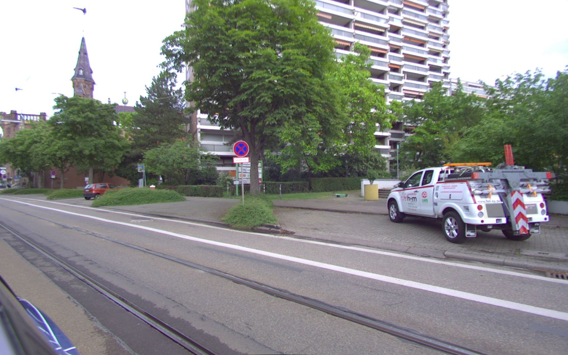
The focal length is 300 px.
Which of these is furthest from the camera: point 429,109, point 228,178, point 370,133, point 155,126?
point 429,109

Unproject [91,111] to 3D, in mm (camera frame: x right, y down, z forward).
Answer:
(-19774, -6674, 31095)

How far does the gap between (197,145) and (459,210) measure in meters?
26.3

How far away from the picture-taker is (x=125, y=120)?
118 feet

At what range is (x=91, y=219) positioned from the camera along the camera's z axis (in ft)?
41.9

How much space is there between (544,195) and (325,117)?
864 cm

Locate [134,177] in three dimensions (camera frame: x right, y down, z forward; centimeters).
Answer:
(-1691, 6, 3430)

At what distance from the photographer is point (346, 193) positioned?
85.8ft

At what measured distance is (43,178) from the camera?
56787 millimetres

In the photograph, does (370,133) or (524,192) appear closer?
(524,192)

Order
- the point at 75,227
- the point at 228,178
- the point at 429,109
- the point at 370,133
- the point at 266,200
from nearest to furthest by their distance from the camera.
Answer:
the point at 75,227
the point at 266,200
the point at 370,133
the point at 228,178
the point at 429,109

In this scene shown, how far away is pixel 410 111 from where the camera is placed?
3574cm

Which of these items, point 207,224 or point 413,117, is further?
point 413,117

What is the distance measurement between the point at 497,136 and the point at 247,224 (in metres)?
10.0

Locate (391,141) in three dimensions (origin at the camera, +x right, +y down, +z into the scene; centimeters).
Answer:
(1614, -496, 4260)

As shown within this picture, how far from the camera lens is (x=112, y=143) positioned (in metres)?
31.8

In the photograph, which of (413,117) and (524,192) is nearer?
(524,192)

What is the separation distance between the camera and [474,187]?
653cm

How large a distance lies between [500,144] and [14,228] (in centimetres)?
1829

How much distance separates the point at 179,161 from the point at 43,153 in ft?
76.0

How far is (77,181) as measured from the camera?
192 ft

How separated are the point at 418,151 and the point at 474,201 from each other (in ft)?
122

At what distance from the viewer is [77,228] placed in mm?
10074
